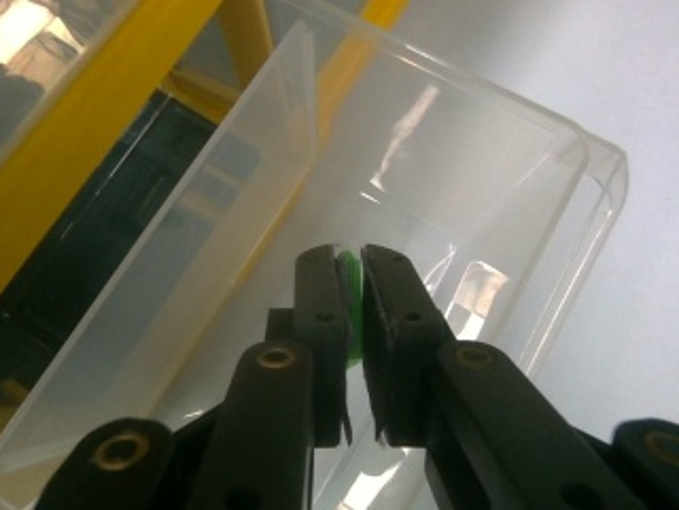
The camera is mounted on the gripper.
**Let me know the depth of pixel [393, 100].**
21.2 cm

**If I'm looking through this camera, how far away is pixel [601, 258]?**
19.9 cm

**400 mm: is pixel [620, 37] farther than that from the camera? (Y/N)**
N

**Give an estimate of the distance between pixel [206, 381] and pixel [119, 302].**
9.0 cm

